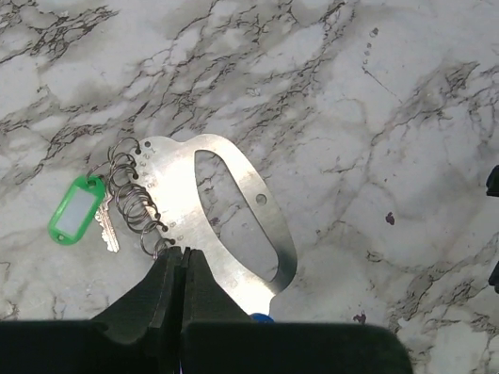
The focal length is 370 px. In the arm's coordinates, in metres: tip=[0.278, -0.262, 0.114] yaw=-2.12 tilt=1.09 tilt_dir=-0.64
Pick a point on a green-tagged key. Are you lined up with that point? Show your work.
Green-tagged key: at (75, 213)
Where the gripper would land if it went straight down: (165, 269)
Offset right in the image ≈ -0.058 m
Offset up in the image ≈ 0.036 m
Image right, in the arm's axes = (cos(yaw), sin(yaw)) = (cos(-2.12), sin(-2.12)) = (-0.522, -0.853)
Image up, in the arm's axes = (-sin(yaw), cos(yaw)) = (0.853, -0.522)
Move = offset right * image right + offset up * image up = -0.058 * (-0.522, -0.853) + 0.036 * (0.853, -0.522) = (0.061, 0.031) m
Target = tip + move = (0.278, -0.262) + (0.061, 0.031) = (0.339, -0.231) m
Distance to move = sqrt(0.061^2 + 0.031^2) = 0.068 m
Lined up (within 0.02 m)? 0.068 >= 0.02, so no
